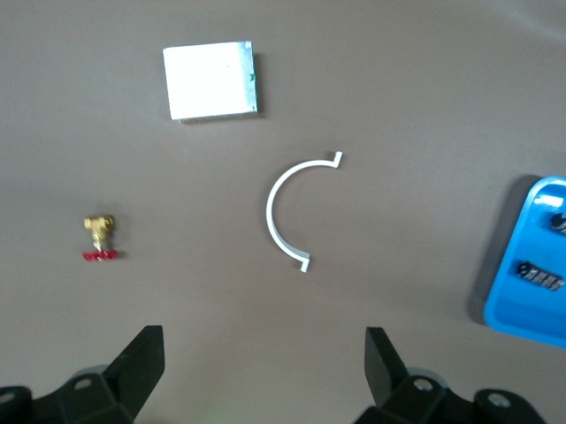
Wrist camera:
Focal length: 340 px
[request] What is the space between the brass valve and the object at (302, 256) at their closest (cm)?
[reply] ~25.8 centimeters.
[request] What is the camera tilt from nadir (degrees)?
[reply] ~9 degrees.
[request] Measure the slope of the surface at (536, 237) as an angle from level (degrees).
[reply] ~1 degree.
